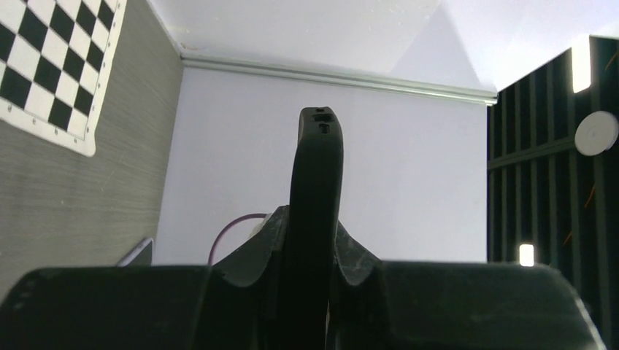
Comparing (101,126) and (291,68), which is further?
(291,68)

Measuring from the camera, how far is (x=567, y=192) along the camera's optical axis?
6.677 feet

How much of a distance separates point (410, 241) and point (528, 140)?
6.824 ft

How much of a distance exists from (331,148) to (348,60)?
0.840 meters

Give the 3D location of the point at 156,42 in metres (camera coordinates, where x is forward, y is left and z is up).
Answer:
(0.689, 0.337, 0.294)

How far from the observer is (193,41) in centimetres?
81.8

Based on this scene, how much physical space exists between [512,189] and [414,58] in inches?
86.49

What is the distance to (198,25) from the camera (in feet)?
2.435

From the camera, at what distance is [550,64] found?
2241mm

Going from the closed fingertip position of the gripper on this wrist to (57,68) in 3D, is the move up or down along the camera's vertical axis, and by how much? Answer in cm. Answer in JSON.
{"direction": "up", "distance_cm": 15.9}

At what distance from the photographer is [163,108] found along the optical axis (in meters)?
0.768

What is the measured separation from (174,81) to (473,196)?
35.83 inches

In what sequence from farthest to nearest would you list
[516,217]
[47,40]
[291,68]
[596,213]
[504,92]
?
[504,92] → [516,217] → [596,213] → [291,68] → [47,40]

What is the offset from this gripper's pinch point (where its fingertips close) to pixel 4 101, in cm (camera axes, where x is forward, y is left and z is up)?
(18.7, 32.5, 9.8)

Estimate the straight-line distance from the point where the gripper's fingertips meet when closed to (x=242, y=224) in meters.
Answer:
0.734

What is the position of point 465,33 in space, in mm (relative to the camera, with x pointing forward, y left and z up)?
(707, -352, 323)

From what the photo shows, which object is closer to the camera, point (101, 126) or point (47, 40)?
point (47, 40)

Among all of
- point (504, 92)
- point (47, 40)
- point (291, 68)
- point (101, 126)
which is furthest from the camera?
point (504, 92)

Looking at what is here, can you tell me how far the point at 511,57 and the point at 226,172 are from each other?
79.7 centimetres

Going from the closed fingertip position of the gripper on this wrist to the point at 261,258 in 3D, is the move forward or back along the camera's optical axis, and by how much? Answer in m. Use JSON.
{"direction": "back", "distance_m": 0.063}

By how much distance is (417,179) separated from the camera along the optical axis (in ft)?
3.058

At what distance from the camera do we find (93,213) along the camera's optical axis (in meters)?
0.514

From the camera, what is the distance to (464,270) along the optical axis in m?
0.035

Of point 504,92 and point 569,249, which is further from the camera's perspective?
point 504,92

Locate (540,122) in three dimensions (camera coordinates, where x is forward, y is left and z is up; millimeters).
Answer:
(2308, -1708, 398)

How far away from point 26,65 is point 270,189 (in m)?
0.584

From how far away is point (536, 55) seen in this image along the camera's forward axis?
30.39 inches
